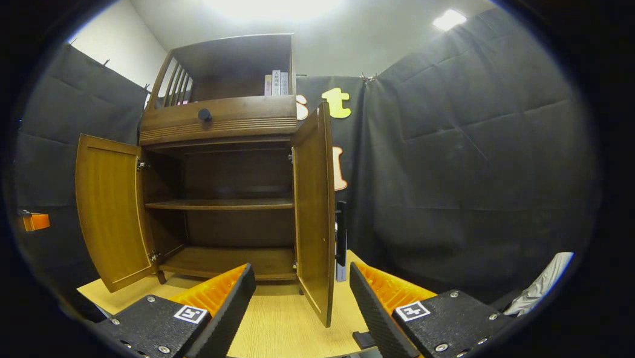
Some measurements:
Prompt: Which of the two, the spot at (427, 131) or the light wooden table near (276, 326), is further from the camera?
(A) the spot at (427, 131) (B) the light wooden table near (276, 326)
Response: (A)

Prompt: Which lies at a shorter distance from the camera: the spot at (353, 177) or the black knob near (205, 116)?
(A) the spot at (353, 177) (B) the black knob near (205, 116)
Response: (B)

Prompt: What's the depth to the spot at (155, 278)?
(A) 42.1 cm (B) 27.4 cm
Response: (A)

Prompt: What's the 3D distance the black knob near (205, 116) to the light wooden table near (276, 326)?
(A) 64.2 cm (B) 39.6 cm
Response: (A)

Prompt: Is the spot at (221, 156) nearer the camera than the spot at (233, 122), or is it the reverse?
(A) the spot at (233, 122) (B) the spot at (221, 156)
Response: (A)

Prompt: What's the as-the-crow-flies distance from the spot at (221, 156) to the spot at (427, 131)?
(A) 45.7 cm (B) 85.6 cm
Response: (B)

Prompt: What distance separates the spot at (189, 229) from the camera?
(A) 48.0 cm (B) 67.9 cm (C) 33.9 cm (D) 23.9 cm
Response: (B)

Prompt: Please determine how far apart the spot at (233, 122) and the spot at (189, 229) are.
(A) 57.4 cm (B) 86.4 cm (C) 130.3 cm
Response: (A)

